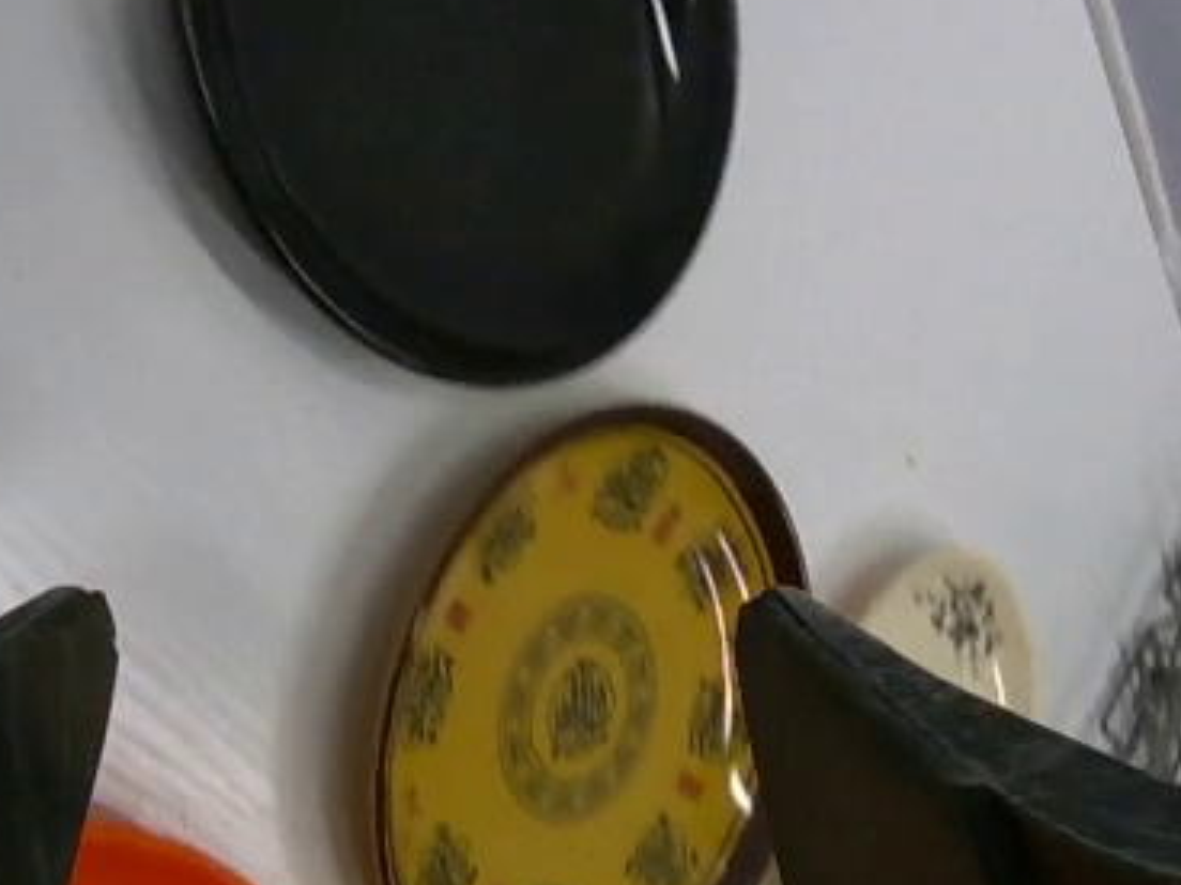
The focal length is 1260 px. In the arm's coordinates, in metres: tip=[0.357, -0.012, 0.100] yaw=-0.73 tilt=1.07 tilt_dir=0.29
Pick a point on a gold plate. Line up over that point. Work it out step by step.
Gold plate: at (579, 719)
Spot straight below the gripper: (89, 562)
Gap right in the picture ≈ 0.121 m
Gap up in the picture ≈ -0.046 m
Picture right, in the arm's axes = (cos(yaw), sin(yaw)) = (cos(-0.73), sin(-0.73)) = (0.745, -0.667)
Picture up, in the arm's axes = (-sin(yaw), cos(yaw)) = (0.667, 0.745)
Move = gap right × picture right + gap up × picture up = 0.121 × (0.745, -0.667) + (-0.046) × (0.667, 0.745) = (0.059, -0.115) m
Target = tip + move = (0.357, -0.012) + (0.059, -0.115) = (0.416, -0.127) m
Length of the move = √(0.059² + (-0.115)²) = 0.129 m
Lined up before the move (within 0.02 m)? 0.129 ≥ 0.02, so no
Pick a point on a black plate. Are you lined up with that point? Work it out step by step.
Black plate: at (450, 14)
Spot straight below the gripper: (89, 562)
Gap right in the picture ≈ 0.072 m
Gap up in the picture ≈ 0.104 m
Picture right, in the arm's axes = (cos(yaw), sin(yaw)) = (cos(-0.73), sin(-0.73)) = (0.745, -0.667)
Picture up, in the arm's axes = (-sin(yaw), cos(yaw)) = (0.667, 0.745)
Move = gap right × picture right + gap up × picture up = 0.072 × (0.745, -0.667) + 0.104 × (0.667, 0.745) = (0.123, 0.029) m
Target = tip + move = (0.357, -0.012) + (0.123, 0.029) = (0.480, 0.017) m
Length of the move = √(0.123² + 0.029²) = 0.126 m
Lined up (within 0.02 m)? 0.126 ≥ 0.02, so no
